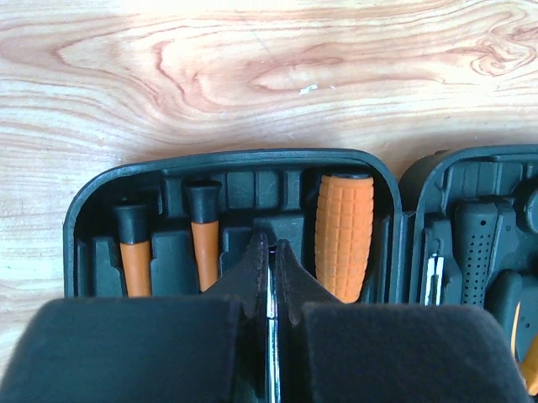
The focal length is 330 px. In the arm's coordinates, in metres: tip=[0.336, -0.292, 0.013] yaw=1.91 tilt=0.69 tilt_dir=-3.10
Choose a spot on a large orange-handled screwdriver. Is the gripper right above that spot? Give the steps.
Large orange-handled screwdriver: pixel (345, 216)
Going straight down, the gripper lands at: (263, 231)
Error right in the image ≈ 0.030 m
Error up in the image ≈ 0.015 m
Image right, in the arm's axes = (cos(yaw), sin(yaw)) = (cos(1.91), sin(1.91)) = (-0.333, 0.943)
Image up, in the arm's axes = (-sin(yaw), cos(yaw)) = (-0.943, -0.333)
Move = error right · image right + error up · image up = 0.030 · (-0.333, 0.943) + 0.015 · (-0.943, -0.333) = (-0.024, 0.023) m
Target = tip + move = (0.336, -0.292) + (-0.024, 0.023) = (0.312, -0.269) m
Length of the move = √((-0.024)² + 0.023²) = 0.033 m
Lined up (within 0.02 m)? 0.033 ≥ 0.02, so no
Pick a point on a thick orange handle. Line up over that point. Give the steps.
Thick orange handle: pixel (137, 253)
Going straight down, the gripper lands at: (263, 231)
Error right in the image ≈ -0.056 m
Error up in the image ≈ 0.003 m
Image right, in the arm's axes = (cos(yaw), sin(yaw)) = (cos(1.91), sin(1.91)) = (-0.333, 0.943)
Image up, in the arm's axes = (-sin(yaw), cos(yaw)) = (-0.943, -0.333)
Move = error right · image right + error up · image up = -0.056 · (-0.333, 0.943) + 0.003 · (-0.943, -0.333) = (0.016, -0.054) m
Target = tip + move = (0.336, -0.292) + (0.016, -0.054) = (0.352, -0.346) m
Length of the move = √(0.016² + (-0.054)²) = 0.056 m
Lined up to begin with (within 0.02 m)? 0.056 ≥ 0.02, so no
